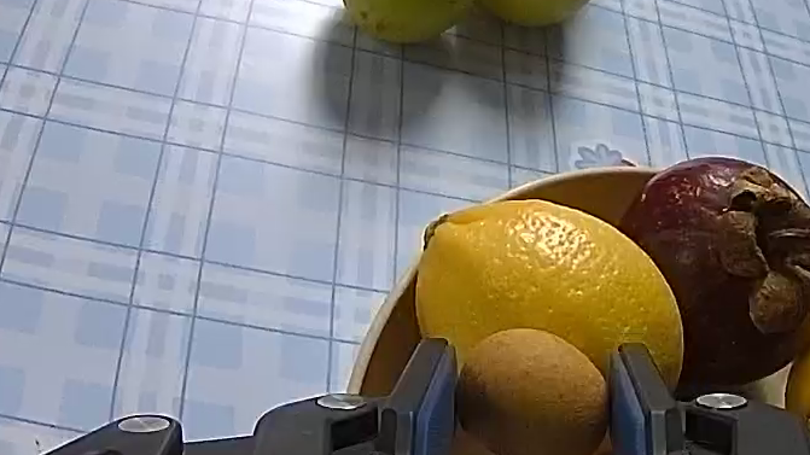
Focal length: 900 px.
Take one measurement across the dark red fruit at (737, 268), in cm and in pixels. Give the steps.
True size ≈ 5.8 cm
Endpoints: (700, 160), (773, 369)
Size in the image = √((773 - 700)² + (369 - 160)²) = 221 px
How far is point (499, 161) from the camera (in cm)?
28.0
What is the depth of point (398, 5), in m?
0.267
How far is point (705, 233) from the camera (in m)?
0.219
